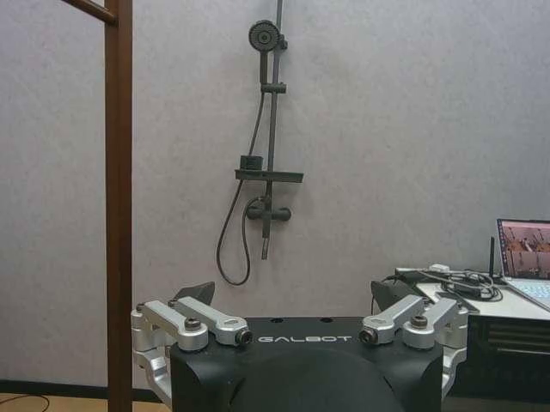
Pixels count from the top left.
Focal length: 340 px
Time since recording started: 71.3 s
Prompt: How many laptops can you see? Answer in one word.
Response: One

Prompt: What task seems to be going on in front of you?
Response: No clear task is under way; you are just facing a wall with a shower set mounted on it.

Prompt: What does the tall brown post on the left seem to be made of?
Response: It seems to be made of dark wood.

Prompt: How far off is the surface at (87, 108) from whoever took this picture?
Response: About 1.48m

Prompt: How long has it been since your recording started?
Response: 71.3 seconds

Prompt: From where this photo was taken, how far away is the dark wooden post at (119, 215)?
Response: About 0.70m

